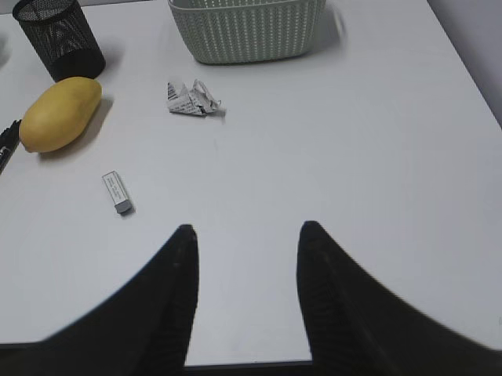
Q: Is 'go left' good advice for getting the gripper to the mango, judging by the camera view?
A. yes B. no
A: A
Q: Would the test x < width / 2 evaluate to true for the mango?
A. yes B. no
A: A
